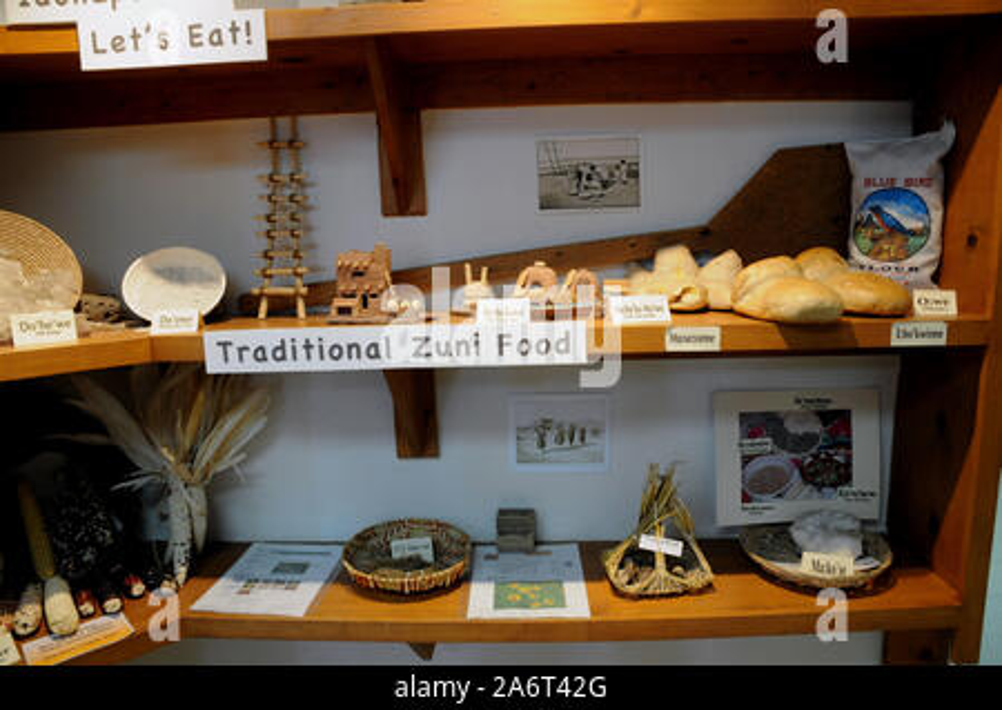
Q1. Range to the small round basket near (x=789, y=555) (m)? A rough figure will do. Number only.
A1. 1.4

Q2. Give the depth of the framed photograph near (x=796, y=455) relative to the camera. Measure in m. A rough figure will do. Number only.
A2. 1.5

Q3. Quick one: depth of the dried corn cob near (x=47, y=568) (m)? A rough figure will do. Number only.
A3. 1.3

